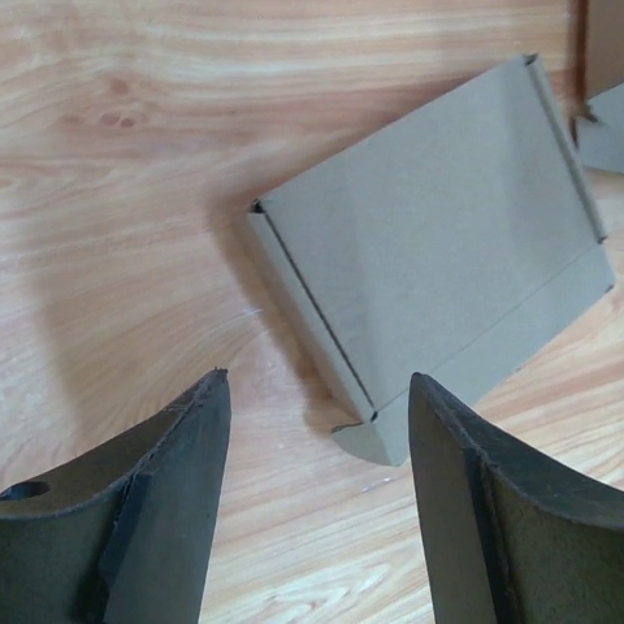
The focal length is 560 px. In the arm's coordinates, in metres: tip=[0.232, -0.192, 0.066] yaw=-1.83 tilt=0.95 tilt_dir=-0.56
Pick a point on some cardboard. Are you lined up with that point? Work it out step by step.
Cardboard: at (425, 243)
Going straight down, the gripper lands at: (255, 363)
Gap right in the picture ≈ 0.053 m
Gap up in the picture ≈ 0.044 m
Picture right, in the arm's axes = (cos(yaw), sin(yaw)) = (cos(-1.83), sin(-1.83)) = (-0.256, -0.967)
Picture up, in the arm's axes = (-sin(yaw), cos(yaw)) = (0.967, -0.256)
Move = gap right × picture right + gap up × picture up = 0.053 × (-0.256, -0.967) + 0.044 × (0.967, -0.256) = (0.029, -0.063) m
Goal = tip + move = (0.232, -0.192) + (0.029, -0.063) = (0.261, -0.255) m
Distance to move = √(0.029² + (-0.063)²) = 0.069 m
Lined up (within 0.02 m)? 0.069 ≥ 0.02, so no
